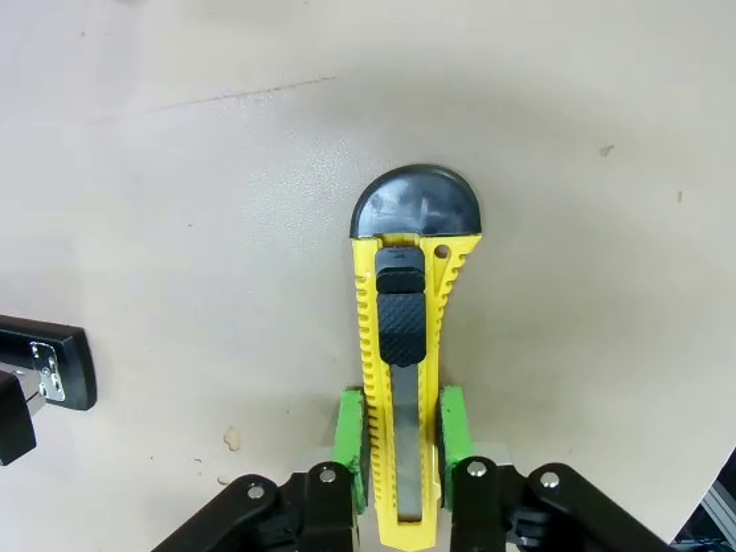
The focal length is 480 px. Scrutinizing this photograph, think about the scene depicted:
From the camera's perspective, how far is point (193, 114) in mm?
135

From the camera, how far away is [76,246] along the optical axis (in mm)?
147

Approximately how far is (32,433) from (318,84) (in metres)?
0.146

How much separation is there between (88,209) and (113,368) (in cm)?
5.9

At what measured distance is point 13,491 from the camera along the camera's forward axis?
0.607ft

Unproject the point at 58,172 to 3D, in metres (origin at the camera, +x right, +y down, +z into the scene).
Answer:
(-0.108, -0.036, 0.140)

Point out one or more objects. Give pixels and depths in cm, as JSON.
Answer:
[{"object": "yellow utility knife", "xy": [407, 302], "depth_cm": 13.6}, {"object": "desk", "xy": [592, 287], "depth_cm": 14.7}]

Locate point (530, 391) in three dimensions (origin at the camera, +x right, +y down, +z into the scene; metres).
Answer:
(0.057, 0.040, 0.158)

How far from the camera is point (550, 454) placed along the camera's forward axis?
166 mm

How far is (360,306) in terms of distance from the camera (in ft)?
0.462

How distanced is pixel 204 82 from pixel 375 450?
5.03 inches

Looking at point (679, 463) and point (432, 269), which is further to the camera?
point (679, 463)

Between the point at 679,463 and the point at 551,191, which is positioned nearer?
the point at 551,191

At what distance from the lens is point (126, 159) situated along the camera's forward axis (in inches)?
5.46

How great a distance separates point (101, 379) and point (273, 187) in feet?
0.333

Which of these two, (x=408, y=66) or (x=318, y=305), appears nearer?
(x=408, y=66)

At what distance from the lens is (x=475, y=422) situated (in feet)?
0.532

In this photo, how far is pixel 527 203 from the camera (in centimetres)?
14.0
